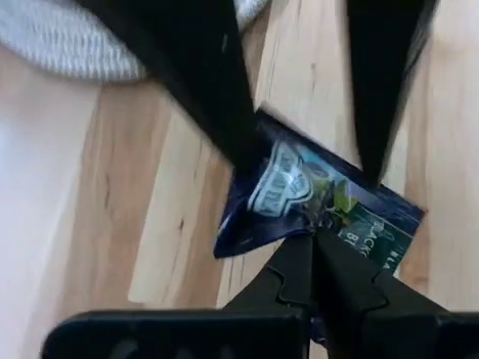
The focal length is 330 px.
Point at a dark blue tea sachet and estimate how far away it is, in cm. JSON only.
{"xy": [304, 193], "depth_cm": 9.9}
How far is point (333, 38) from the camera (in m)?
0.193
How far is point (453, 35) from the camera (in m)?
0.194
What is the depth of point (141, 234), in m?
0.165
